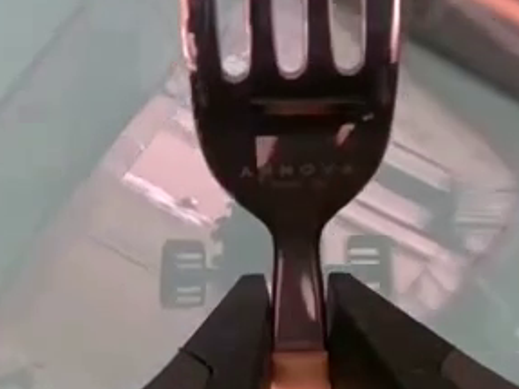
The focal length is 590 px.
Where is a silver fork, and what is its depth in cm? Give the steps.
Location: (293, 129)
Opposite edges: (196, 119), (391, 119)
Size in pixels = 391 - 196 = 195 px
Physical size ~ 3.0 cm
Distance = focal length * physical size / size in pixels = 590 * 3.0 / 195 = 9.1 cm
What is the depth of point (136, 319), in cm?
24.6
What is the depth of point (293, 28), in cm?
8.8
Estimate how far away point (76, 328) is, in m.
0.248
